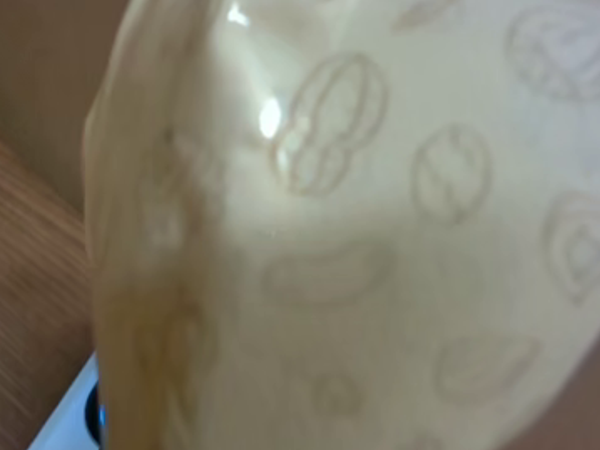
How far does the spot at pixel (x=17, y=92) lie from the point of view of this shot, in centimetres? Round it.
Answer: ~34 cm
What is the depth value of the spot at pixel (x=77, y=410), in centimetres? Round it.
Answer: ~20 cm
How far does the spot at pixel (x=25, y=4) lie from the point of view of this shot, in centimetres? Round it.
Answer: ~31 cm
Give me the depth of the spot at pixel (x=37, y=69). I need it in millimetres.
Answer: ~328 mm
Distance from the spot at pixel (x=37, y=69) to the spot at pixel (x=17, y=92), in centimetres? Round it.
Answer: ~3 cm
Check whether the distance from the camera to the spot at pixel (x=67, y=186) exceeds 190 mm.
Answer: yep
